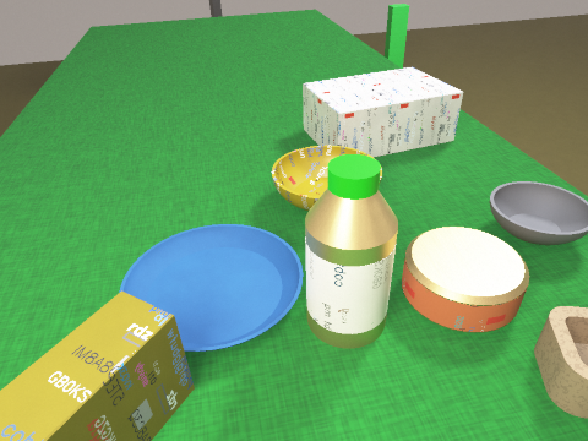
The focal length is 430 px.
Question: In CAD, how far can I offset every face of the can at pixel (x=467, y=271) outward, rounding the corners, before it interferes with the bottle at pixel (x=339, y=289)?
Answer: 0.8 inches

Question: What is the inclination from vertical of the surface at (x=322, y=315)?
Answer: 0°

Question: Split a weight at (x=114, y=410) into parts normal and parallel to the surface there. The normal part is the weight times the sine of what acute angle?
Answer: 0°

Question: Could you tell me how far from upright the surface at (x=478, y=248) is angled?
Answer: 90°

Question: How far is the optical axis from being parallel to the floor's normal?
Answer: 55°

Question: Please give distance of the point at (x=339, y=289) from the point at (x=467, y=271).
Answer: 4.0 inches

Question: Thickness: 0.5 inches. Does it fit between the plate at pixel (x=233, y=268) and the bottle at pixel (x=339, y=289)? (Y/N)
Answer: N

